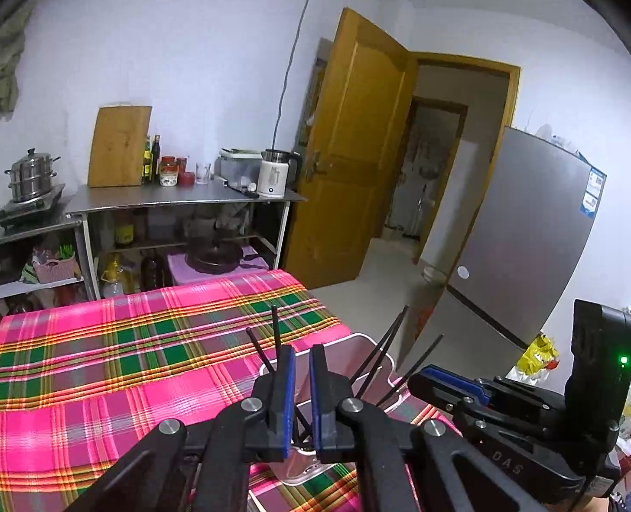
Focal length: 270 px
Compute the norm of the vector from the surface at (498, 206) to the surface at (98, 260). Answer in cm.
about 188.1 cm
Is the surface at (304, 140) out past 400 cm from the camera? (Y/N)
N
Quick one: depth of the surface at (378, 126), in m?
about 1.641 m
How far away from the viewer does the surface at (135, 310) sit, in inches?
about 16.8 in
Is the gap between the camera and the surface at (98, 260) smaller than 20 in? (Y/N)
N
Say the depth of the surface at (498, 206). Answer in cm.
about 87.6 cm
